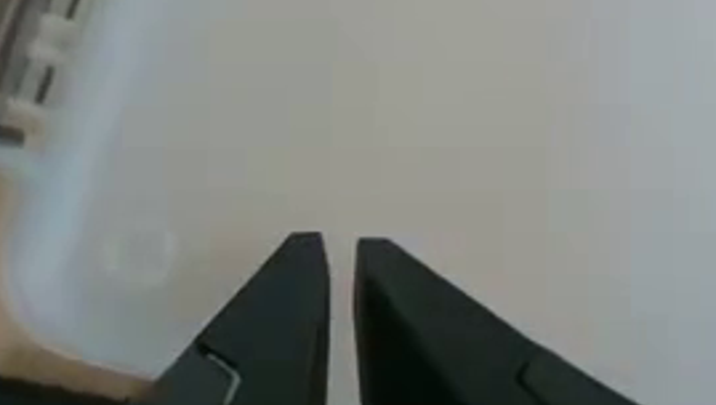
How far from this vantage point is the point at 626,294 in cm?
16.5

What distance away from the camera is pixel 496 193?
0.155 meters

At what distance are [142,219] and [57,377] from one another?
2.8cm

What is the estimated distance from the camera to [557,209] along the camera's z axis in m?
0.159

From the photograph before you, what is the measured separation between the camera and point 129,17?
5.44 inches

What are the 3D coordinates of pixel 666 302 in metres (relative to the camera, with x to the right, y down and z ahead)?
(0.056, 0.018, 0.168)

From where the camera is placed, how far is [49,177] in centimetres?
13.4

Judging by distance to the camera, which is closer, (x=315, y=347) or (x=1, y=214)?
(x=315, y=347)

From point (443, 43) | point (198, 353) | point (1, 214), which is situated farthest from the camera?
point (443, 43)

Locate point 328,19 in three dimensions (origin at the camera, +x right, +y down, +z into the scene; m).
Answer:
(-0.005, -0.032, 0.149)

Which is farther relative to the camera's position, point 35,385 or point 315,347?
point 35,385

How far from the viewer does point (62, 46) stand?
0.442 feet

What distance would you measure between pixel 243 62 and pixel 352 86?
0.063 feet

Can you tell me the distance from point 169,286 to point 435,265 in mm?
46

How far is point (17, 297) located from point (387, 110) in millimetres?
68

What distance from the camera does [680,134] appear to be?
0.169 metres

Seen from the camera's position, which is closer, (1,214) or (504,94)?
(1,214)

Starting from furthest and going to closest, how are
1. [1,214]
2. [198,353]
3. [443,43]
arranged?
[443,43], [1,214], [198,353]

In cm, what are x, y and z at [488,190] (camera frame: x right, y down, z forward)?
(2.2, -0.2, 15.5)

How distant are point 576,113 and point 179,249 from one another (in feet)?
0.247

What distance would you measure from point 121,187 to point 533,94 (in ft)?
0.245

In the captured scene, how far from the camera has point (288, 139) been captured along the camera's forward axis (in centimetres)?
14.6

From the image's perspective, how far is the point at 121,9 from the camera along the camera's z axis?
0.452 feet
